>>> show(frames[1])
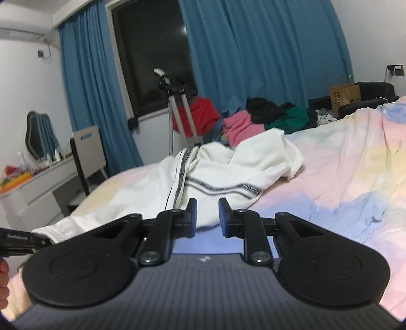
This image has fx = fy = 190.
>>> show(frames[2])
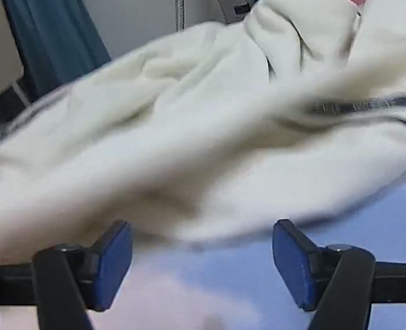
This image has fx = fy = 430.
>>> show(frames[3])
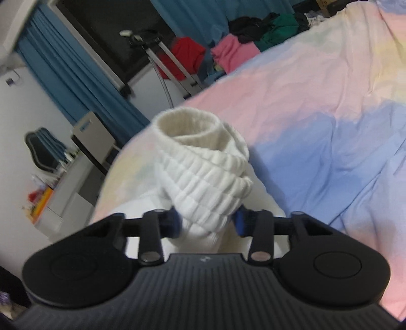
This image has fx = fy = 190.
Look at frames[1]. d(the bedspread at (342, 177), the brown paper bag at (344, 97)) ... 1.4 m.
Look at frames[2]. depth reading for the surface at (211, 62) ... 0.4 m.
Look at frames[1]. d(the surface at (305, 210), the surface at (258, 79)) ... 1.4 m.
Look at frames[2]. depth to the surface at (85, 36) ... 1.6 m.
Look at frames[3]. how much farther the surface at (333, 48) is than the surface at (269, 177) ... 0.1 m.
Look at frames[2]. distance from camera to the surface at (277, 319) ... 0.2 m.
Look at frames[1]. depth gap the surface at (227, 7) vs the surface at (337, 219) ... 1.0 m.
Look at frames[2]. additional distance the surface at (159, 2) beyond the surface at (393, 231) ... 1.3 m.
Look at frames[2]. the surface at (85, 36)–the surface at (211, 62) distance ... 1.3 m.
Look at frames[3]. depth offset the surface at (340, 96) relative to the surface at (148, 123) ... -1.5 m.
